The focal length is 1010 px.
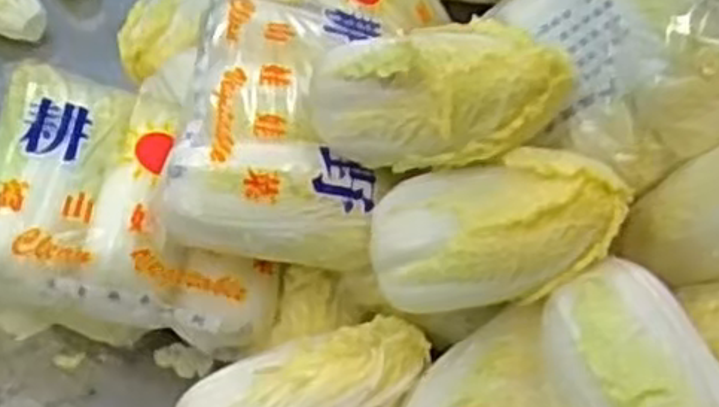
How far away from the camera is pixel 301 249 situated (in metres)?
0.551

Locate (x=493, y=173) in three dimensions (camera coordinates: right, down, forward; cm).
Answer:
(6.6, -1.5, 49.6)

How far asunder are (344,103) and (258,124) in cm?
5.8

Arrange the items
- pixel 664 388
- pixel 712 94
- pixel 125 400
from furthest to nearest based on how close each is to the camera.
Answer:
1. pixel 125 400
2. pixel 712 94
3. pixel 664 388

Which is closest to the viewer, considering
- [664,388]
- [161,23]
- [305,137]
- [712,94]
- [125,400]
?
[664,388]

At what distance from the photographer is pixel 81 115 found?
59.4 cm

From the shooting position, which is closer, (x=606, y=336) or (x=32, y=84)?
(x=606, y=336)

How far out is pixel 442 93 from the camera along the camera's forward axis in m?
0.488

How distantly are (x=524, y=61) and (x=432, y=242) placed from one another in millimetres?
101

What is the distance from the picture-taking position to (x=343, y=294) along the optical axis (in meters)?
0.599

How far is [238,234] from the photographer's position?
1.775 feet

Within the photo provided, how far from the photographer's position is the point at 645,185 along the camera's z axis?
53.0cm

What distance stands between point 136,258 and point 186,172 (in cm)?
6.8

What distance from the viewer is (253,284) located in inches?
23.83

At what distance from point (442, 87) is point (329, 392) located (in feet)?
0.599

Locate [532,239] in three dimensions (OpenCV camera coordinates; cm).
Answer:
(8.2, 1.7, 47.5)

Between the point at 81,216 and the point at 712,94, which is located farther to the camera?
the point at 81,216

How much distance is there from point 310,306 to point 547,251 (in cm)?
18.5

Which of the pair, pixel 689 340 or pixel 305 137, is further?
pixel 305 137

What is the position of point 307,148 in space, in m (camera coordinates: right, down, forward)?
(-0.029, -0.031, 0.558)

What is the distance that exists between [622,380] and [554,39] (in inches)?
7.56

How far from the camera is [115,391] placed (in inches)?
25.68

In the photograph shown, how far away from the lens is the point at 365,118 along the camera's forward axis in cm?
52.8
